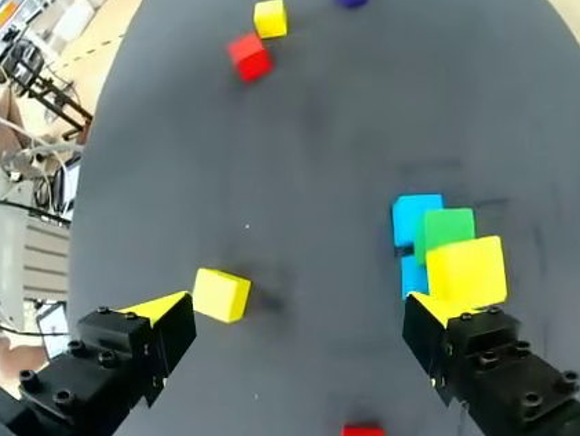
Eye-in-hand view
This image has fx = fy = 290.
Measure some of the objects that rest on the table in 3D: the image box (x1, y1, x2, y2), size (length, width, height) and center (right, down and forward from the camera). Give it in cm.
1. red cube: [229, 33, 271, 81], [3.2, 3.1, 3.0], [-3.9, -15.0, 24.6] cm

